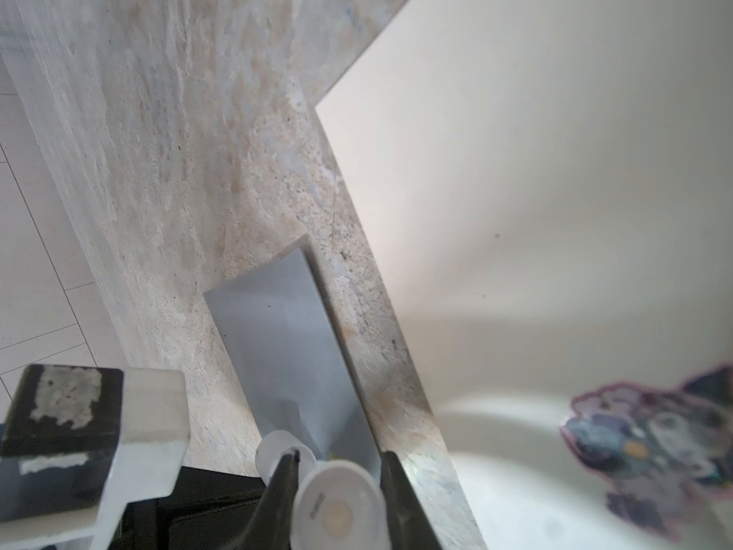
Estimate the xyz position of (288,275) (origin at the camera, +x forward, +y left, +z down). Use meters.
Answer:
(0.131, 0.035, 0.001)

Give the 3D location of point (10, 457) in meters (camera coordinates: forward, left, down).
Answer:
(0.062, 0.086, 0.041)

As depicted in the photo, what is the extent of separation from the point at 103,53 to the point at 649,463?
0.30 meters

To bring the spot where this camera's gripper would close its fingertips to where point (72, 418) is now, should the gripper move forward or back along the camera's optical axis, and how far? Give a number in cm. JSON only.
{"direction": "back", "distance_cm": 1.7}

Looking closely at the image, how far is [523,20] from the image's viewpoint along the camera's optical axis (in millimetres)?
63

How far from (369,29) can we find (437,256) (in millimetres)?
56

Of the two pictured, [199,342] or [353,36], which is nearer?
[353,36]

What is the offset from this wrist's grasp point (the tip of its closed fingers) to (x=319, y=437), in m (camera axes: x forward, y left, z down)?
(0.062, 0.013, 0.021)

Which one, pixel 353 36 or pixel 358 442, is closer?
pixel 353 36

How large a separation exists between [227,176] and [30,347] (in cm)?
63.3

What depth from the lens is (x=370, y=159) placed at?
0.291 ft

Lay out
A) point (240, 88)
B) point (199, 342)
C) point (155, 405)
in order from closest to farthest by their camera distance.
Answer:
point (155, 405) → point (240, 88) → point (199, 342)

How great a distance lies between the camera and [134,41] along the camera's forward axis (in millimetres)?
159

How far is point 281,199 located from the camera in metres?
0.12

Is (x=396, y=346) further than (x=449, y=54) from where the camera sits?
Yes

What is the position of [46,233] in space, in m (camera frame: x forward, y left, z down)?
(0.489, 0.570, -0.070)

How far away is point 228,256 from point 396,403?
0.369ft

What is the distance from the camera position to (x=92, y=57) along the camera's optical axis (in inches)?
7.87

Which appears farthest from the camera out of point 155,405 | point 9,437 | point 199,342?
point 199,342

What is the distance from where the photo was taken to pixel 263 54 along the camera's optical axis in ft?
0.35

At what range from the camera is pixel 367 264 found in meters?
0.10

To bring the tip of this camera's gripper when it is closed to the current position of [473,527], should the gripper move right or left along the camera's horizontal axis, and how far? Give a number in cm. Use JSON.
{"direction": "right", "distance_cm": 4.8}

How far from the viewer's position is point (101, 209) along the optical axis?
1.015ft

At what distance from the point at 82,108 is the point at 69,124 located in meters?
0.07

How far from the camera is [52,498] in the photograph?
2.75 inches

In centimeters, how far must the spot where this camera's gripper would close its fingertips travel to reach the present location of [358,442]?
4.4

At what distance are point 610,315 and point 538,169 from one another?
0.099 ft
